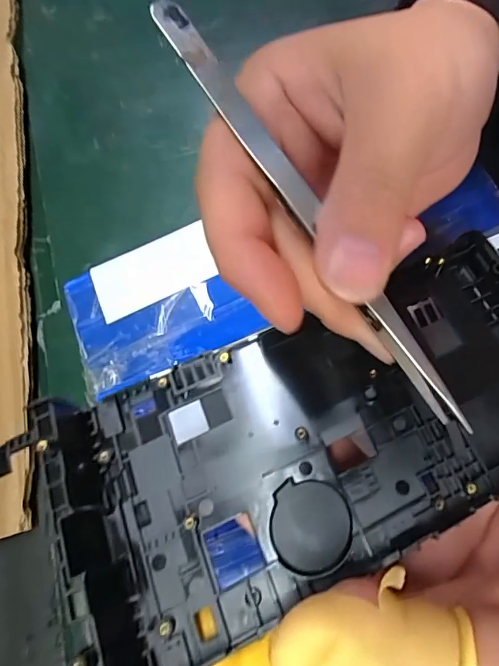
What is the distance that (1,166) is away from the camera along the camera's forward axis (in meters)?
0.243

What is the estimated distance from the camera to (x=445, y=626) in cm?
8.6

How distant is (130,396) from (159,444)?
18 mm

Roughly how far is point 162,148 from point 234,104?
0.459ft

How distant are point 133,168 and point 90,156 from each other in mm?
27

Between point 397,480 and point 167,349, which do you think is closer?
point 397,480

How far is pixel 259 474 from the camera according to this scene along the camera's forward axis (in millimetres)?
126

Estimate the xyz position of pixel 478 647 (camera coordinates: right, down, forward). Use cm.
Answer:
(4.5, 6.1, 8.1)

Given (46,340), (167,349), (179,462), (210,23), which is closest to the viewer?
(179,462)

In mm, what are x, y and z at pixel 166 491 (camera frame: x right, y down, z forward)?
(-21, 43, 130)

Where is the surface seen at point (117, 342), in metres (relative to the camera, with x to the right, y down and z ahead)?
(-0.055, 0.003, 0.206)

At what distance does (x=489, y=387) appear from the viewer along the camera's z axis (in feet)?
0.397

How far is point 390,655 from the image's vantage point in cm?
8.4

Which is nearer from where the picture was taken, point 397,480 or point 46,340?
point 397,480

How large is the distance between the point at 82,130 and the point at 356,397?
8.66 inches

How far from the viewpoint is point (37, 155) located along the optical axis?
0.809 ft

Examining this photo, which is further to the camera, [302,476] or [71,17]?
[71,17]

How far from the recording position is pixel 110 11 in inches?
10.53

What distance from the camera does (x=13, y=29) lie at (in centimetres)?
26.3

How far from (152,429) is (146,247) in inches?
4.23

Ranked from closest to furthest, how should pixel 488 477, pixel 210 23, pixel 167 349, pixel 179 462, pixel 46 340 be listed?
1. pixel 488 477
2. pixel 179 462
3. pixel 167 349
4. pixel 46 340
5. pixel 210 23

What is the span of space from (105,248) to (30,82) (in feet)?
0.394

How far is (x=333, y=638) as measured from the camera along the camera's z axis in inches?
3.48
